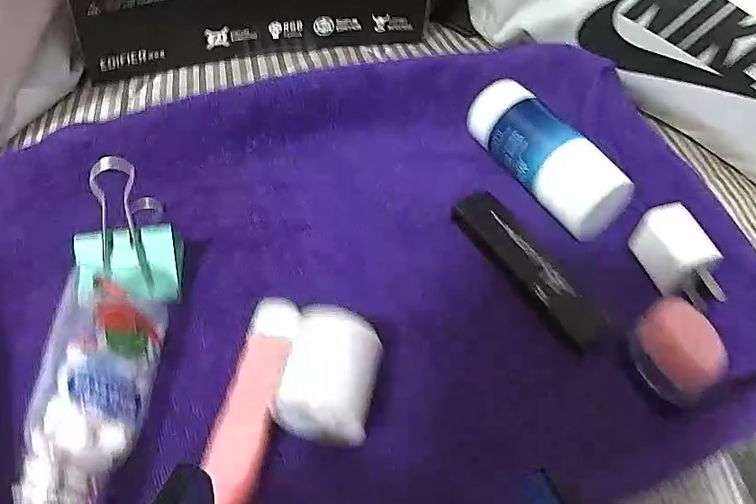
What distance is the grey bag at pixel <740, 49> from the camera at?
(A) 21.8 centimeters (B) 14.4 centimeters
(A)
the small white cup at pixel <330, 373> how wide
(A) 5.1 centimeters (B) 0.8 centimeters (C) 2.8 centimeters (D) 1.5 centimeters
(C)
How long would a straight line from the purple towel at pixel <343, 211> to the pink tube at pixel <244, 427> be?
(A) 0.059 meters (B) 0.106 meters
(B)
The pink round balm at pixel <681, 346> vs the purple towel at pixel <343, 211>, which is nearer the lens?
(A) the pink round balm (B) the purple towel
(A)
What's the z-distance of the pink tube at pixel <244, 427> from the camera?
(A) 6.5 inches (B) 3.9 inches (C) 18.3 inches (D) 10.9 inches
(A)
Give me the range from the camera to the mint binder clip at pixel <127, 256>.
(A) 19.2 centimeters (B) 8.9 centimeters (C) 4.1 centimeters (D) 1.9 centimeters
(A)
